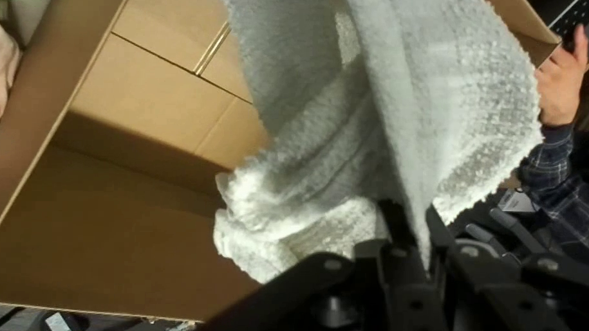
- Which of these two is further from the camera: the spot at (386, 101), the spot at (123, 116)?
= spot at (123, 116)
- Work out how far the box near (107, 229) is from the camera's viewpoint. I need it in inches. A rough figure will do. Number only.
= 22
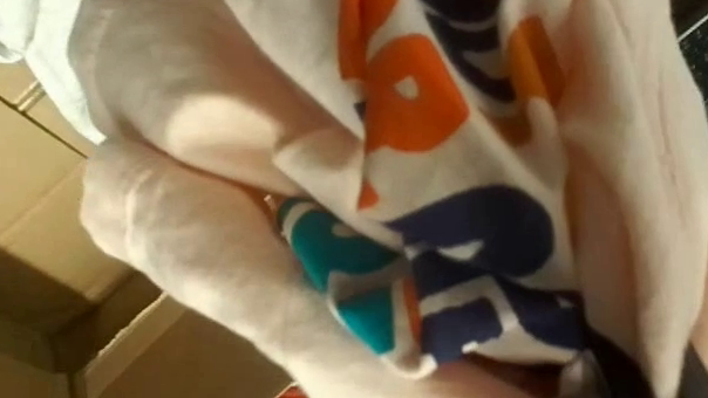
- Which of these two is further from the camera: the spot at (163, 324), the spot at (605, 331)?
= spot at (163, 324)
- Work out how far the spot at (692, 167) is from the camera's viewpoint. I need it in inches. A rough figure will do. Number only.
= 6
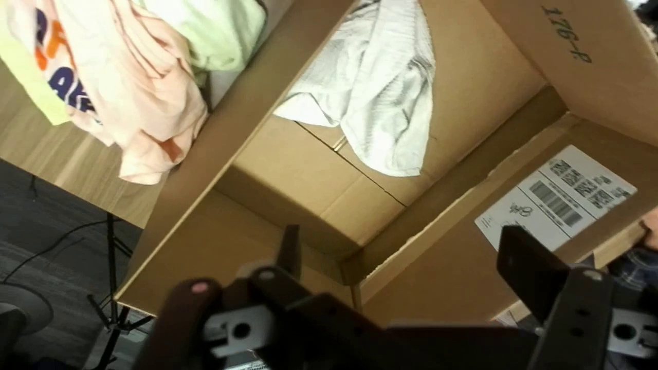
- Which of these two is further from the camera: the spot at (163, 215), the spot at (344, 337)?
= spot at (163, 215)
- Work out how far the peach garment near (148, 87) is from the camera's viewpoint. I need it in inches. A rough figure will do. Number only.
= 17
